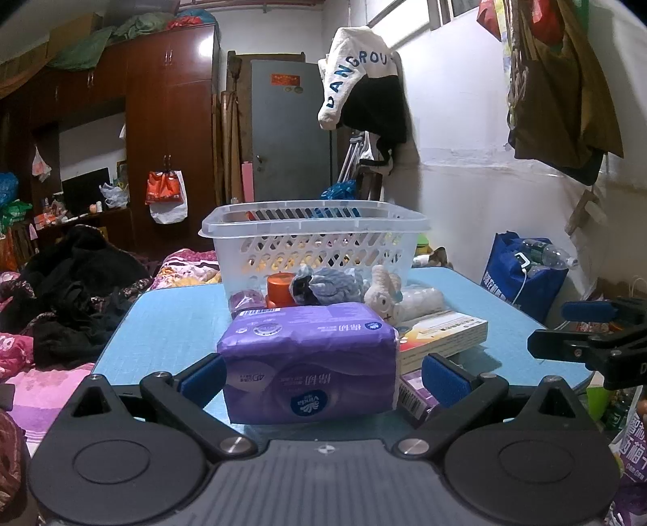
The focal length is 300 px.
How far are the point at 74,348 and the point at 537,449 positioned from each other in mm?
1043

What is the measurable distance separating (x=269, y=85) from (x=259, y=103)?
19.8cm

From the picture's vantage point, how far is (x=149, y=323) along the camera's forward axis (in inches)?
14.39

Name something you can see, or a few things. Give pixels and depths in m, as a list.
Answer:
- purple tissue pack [309, 360]: 0.192 m
- plush rabbit [384, 291]: 0.303 m
- blue shopping bag [518, 278]: 0.676 m
- blue table [170, 324]: 0.367 m
- orange-capped bottle [280, 289]: 0.292 m
- white plastic basket [316, 227]: 0.327 m

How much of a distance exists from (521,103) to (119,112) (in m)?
3.192

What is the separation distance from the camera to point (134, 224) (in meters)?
2.180

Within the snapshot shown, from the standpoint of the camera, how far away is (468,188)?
3.372 ft

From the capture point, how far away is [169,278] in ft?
3.679

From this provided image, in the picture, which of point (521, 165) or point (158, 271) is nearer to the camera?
point (521, 165)

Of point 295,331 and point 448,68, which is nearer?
point 295,331

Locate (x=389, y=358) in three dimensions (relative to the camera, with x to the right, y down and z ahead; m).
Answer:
(0.044, 0.048, 0.200)

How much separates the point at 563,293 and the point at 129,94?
3.008m

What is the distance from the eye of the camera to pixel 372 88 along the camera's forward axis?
123.9 centimetres

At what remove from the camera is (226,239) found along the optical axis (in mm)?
323

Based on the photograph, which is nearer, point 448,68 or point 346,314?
point 346,314

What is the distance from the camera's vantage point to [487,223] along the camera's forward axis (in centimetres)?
96.1

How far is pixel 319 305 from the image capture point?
0.893 feet

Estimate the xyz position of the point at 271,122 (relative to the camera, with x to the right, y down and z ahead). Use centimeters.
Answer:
(-48.1, -149.7, 241.1)
